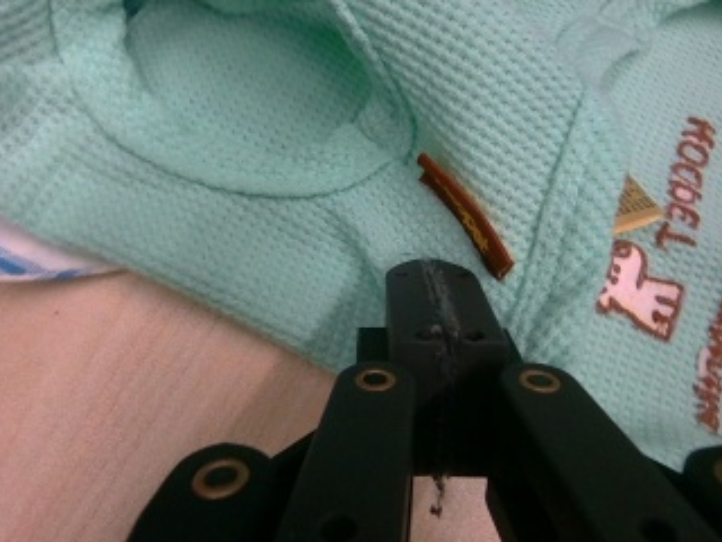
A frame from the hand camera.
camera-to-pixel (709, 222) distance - 0.13 meters.
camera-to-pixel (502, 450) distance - 0.07 meters.
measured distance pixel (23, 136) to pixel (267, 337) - 0.07 meters.
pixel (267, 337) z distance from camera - 0.11 meters.
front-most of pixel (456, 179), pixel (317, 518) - Pixel (317, 518).
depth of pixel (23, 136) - 0.12 meters.
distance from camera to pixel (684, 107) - 0.14 meters.
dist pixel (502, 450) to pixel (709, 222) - 0.10 meters.
